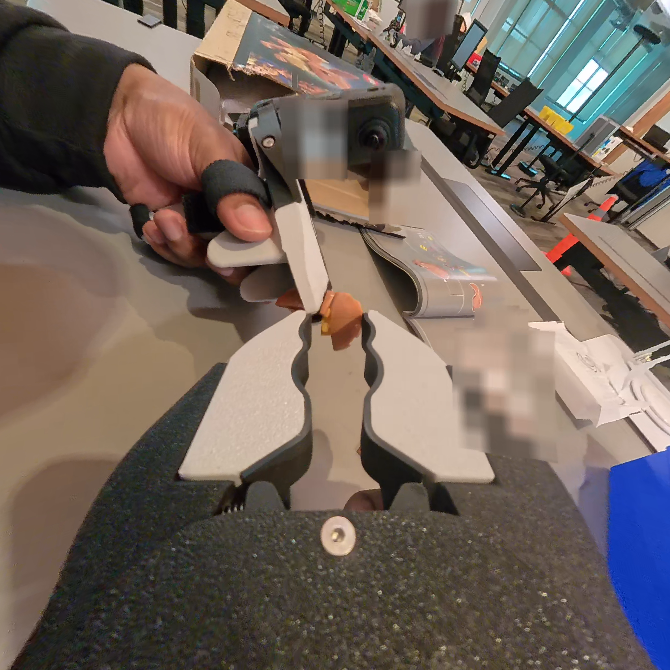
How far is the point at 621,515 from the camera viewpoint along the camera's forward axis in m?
0.244

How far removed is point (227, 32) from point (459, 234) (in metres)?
0.399

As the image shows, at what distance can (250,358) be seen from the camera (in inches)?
3.78

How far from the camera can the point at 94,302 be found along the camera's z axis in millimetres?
187

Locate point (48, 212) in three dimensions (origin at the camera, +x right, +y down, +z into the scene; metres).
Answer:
(-0.204, -0.088, 0.210)

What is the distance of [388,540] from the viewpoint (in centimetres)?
4.9

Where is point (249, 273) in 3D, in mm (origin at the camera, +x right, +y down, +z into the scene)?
(-59, -42, 200)

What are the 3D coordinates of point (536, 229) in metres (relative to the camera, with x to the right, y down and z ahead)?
(2.461, -1.284, 3.526)

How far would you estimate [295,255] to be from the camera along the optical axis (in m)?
0.145

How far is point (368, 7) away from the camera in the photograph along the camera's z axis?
8.461 ft

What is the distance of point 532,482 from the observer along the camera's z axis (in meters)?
0.062

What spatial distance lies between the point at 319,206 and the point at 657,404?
50.4 cm

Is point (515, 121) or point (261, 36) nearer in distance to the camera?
point (261, 36)

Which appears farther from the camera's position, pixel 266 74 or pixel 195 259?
pixel 266 74

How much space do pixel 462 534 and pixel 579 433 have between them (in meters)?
0.349

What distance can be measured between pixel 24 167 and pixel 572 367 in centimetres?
48.0

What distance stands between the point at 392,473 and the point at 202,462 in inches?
1.73

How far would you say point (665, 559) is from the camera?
196 mm

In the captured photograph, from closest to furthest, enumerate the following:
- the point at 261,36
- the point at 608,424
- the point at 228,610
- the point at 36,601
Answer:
1. the point at 228,610
2. the point at 36,601
3. the point at 608,424
4. the point at 261,36

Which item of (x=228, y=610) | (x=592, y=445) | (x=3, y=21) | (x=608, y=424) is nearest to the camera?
(x=228, y=610)

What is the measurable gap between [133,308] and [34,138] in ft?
0.326

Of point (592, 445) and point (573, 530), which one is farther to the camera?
point (592, 445)

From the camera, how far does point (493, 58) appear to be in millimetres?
3392
